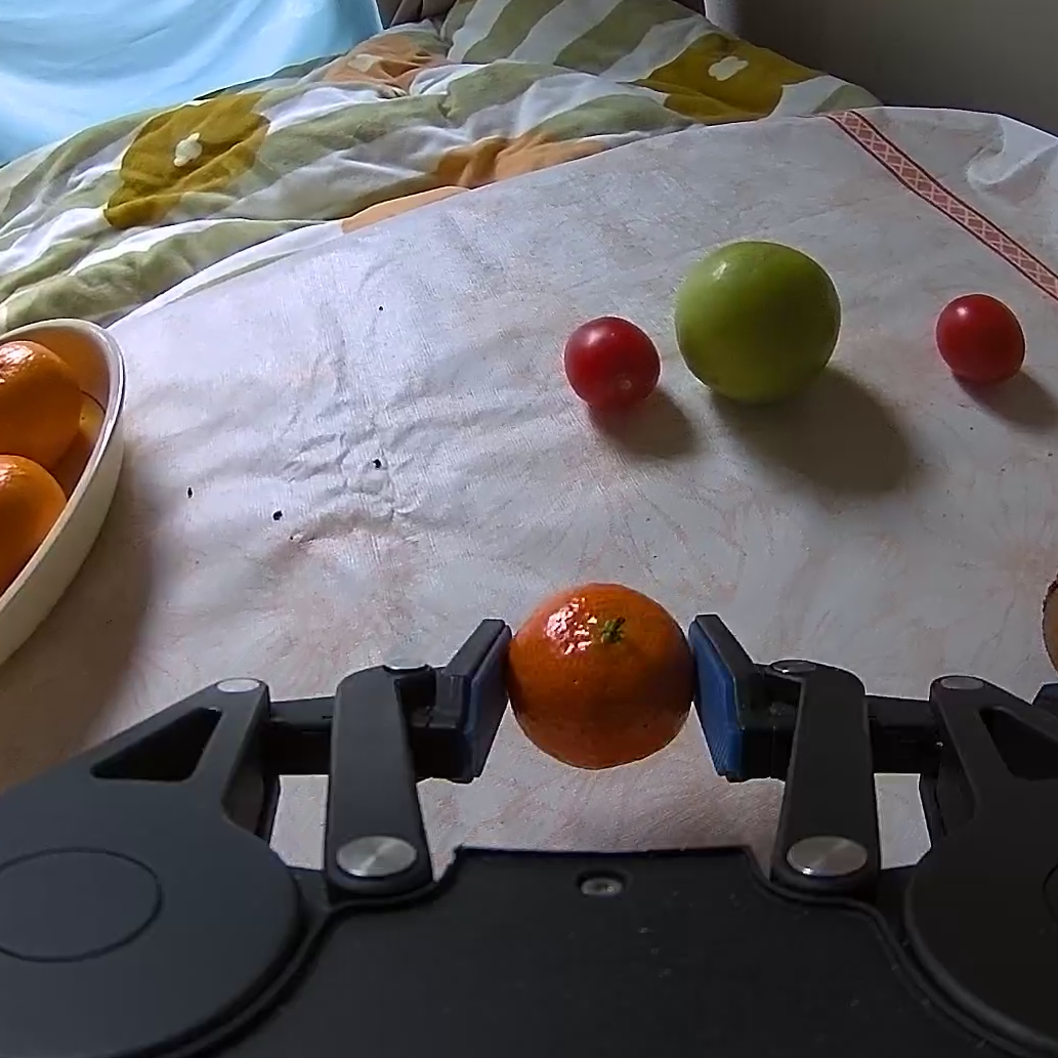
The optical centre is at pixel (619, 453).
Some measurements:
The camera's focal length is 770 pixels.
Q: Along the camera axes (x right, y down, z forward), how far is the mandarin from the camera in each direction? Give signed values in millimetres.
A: (-1, 36, 121)
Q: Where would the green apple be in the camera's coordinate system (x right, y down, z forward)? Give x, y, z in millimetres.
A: (45, -39, 225)
